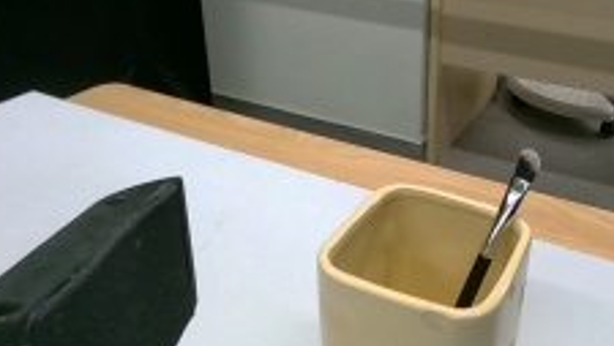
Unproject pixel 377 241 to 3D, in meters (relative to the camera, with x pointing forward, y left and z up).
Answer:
(0.305, -0.037, -0.035)

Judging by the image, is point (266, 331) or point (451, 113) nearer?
point (266, 331)

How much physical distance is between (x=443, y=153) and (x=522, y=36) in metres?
0.474

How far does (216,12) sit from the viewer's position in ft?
6.421

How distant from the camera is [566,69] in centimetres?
137.8

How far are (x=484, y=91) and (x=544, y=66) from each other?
56.8 cm

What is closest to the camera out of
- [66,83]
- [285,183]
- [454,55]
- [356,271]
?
[356,271]

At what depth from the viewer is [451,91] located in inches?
66.95

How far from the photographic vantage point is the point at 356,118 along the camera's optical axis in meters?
1.805

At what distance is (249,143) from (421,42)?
104.3 cm

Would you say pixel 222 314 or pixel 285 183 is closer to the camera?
pixel 222 314

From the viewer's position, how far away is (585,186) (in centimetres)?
157.2

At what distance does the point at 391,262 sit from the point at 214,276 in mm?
150

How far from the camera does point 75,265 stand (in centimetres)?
7.1

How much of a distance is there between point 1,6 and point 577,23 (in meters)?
1.354

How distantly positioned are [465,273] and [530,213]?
21.2cm

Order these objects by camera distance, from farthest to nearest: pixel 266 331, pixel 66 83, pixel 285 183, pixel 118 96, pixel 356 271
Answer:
pixel 66 83 > pixel 118 96 > pixel 285 183 > pixel 266 331 > pixel 356 271

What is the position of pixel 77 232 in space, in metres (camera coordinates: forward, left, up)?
(0.078, 0.027, -0.007)

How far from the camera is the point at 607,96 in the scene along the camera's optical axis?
1943 mm

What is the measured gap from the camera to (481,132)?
1.887 metres

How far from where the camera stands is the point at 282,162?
59.0 centimetres

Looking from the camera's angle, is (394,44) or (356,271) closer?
(356,271)

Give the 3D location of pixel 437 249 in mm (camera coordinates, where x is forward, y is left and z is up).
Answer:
(305, -69, -40)
